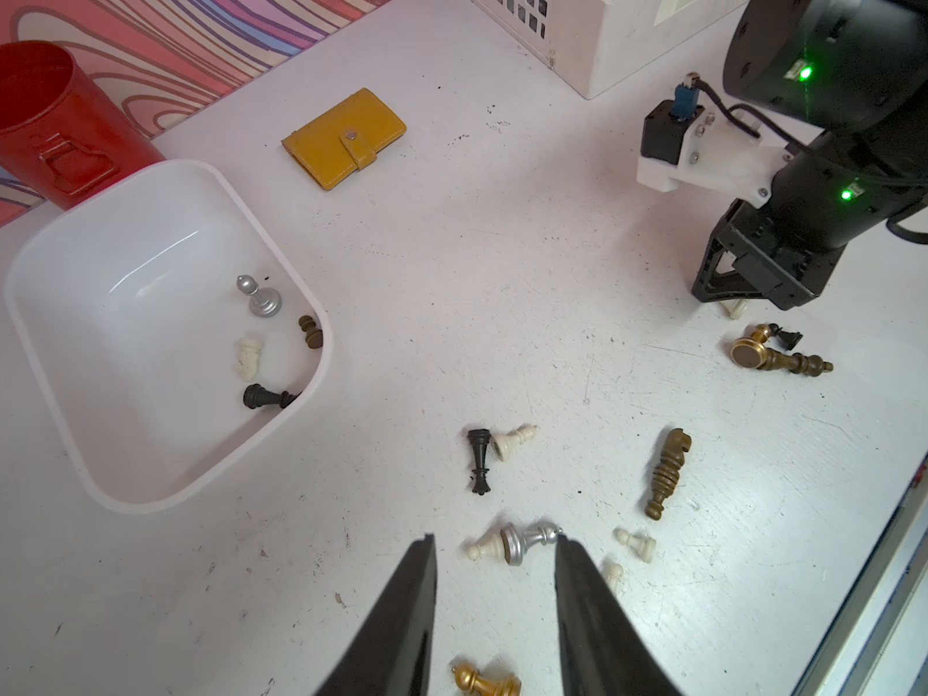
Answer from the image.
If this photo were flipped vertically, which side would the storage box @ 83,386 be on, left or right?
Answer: left
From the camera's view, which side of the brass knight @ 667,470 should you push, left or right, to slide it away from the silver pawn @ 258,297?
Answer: left
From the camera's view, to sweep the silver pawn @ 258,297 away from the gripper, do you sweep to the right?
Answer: no
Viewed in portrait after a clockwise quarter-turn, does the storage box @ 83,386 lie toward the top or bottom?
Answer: top
